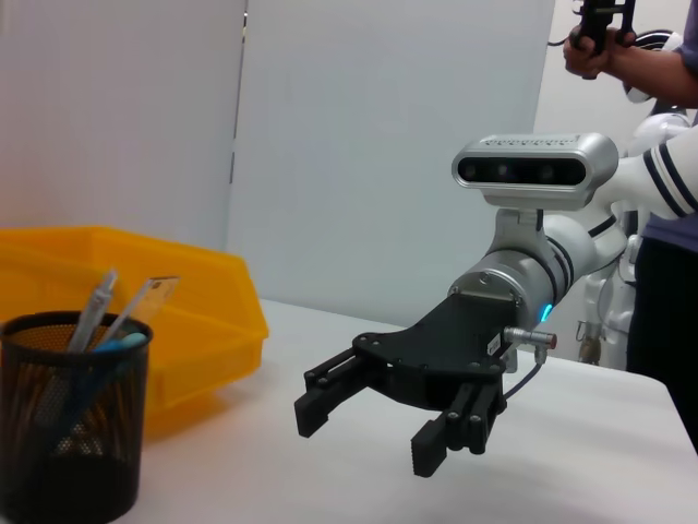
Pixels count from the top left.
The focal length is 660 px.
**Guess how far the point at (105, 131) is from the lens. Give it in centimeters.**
68.4cm

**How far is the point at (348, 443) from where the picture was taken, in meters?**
0.520m

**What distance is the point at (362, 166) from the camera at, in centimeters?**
89.6cm

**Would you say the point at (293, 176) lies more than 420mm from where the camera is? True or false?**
True

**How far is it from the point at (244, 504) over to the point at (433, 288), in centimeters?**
52.9cm

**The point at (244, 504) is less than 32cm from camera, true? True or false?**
False

